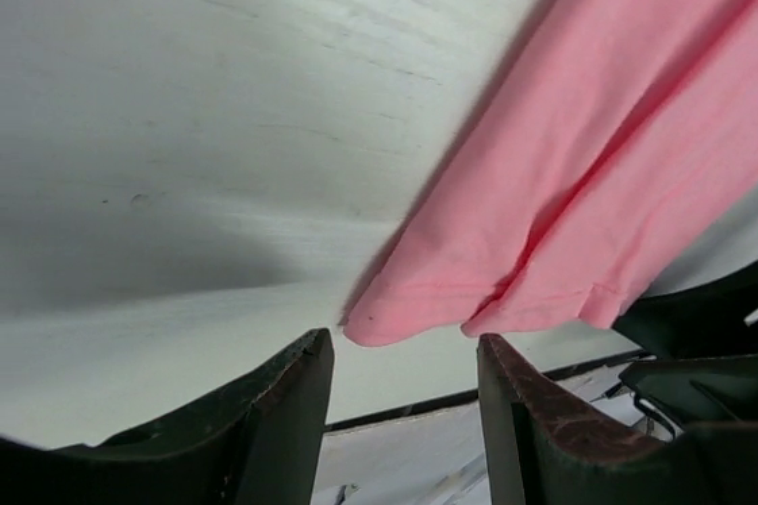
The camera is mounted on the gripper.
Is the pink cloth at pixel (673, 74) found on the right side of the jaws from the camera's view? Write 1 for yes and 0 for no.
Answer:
1
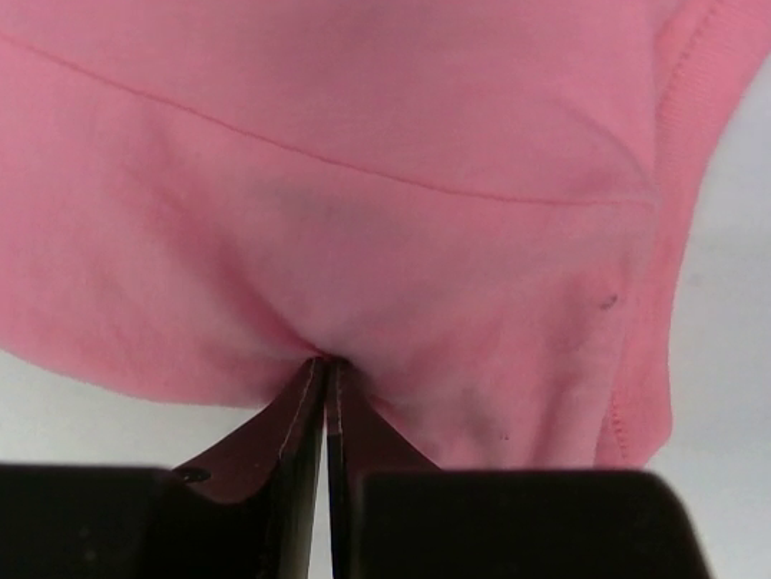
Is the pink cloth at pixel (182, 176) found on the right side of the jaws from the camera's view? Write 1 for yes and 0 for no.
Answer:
0
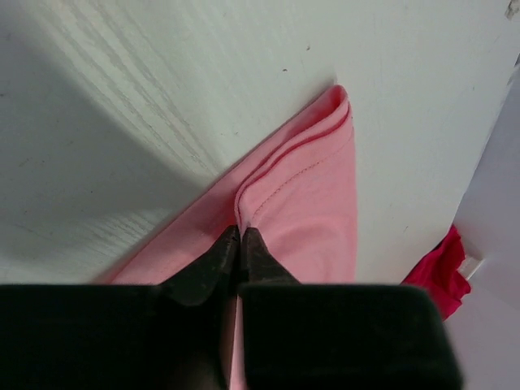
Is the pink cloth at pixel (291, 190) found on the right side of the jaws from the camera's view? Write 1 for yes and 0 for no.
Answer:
1
